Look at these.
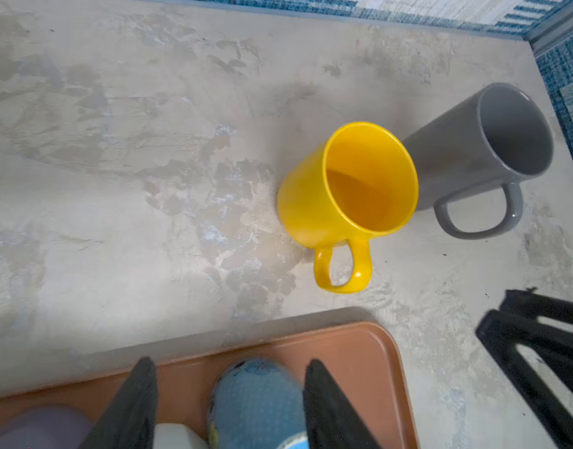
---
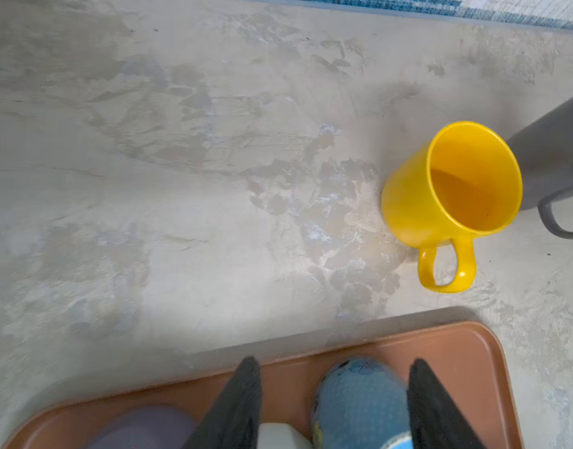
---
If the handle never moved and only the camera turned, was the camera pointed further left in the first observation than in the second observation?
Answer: no
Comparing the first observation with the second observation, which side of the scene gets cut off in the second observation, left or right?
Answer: right
